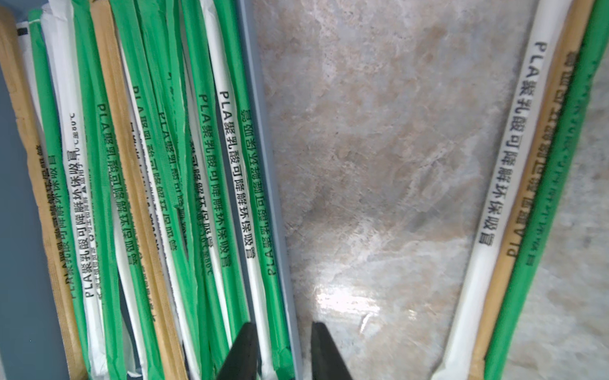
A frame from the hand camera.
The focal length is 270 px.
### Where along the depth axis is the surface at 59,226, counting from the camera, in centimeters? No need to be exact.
Maybe 17 centimeters.

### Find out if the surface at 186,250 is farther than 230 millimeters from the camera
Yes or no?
no

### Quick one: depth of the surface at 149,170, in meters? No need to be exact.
Looks like 0.16 meters.

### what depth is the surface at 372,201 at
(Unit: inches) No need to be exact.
The depth is 6 inches.

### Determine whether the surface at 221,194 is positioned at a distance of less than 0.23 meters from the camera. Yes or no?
yes

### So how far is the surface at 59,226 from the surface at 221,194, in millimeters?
Roughly 115 millimeters in a straight line.

